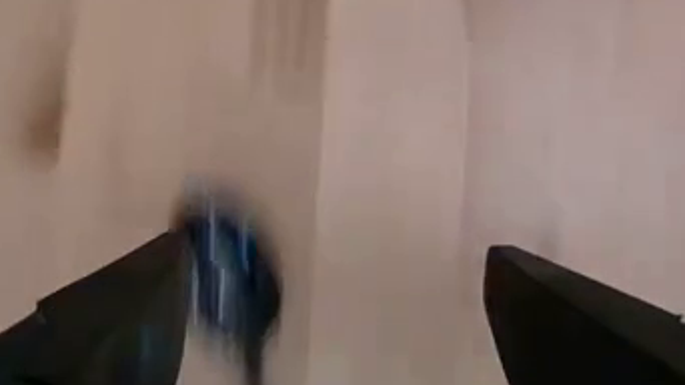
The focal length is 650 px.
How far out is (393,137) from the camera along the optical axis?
0.22m

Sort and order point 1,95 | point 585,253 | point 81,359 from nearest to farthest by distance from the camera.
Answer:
1. point 81,359
2. point 585,253
3. point 1,95

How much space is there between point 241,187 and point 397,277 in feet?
0.20

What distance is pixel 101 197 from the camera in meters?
0.22

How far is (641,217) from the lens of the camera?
20.8 cm

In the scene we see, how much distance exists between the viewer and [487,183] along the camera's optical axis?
21.3 cm

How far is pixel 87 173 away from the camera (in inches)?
8.83

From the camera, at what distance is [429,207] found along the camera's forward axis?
21.4cm

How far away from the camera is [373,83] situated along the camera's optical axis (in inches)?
8.57

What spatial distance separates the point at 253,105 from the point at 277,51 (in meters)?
0.02

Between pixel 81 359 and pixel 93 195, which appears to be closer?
pixel 81 359

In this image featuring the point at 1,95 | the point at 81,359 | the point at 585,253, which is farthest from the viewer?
the point at 1,95

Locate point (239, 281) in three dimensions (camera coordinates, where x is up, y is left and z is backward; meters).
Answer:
(-0.028, 0.034, -0.209)

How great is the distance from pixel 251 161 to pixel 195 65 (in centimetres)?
4.0

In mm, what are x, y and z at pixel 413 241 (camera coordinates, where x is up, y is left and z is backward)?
(-15, -22, -213)

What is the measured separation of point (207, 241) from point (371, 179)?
0.192 feet

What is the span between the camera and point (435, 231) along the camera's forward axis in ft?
0.70

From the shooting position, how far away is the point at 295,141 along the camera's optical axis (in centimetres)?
21.9

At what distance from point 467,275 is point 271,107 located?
0.277 feet

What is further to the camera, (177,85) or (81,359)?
(177,85)

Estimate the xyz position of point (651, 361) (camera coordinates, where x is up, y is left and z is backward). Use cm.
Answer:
(-1.7, -3.1, -7.0)

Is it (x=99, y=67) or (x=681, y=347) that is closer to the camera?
(x=681, y=347)

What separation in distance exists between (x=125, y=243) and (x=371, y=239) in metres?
0.09
